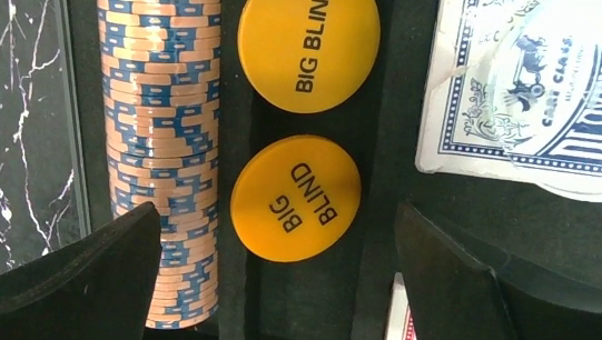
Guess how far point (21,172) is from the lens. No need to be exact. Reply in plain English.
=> The z-distance from the camera to point (21,172) is 10 inches.
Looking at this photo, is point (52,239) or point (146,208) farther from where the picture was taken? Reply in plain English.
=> Seen from the camera, of point (52,239) and point (146,208) the further one is point (52,239).
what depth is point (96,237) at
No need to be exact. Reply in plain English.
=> Point (96,237) lies at roughly 4 inches from the camera.
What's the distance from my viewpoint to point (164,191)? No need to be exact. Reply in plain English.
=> The photo places point (164,191) at a depth of 6 inches.
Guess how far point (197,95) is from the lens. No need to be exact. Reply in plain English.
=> The photo places point (197,95) at a depth of 6 inches.
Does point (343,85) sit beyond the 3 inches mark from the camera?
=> yes
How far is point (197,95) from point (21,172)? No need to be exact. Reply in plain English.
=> As the crow flies, point (197,95) to point (21,172) is 6 inches.
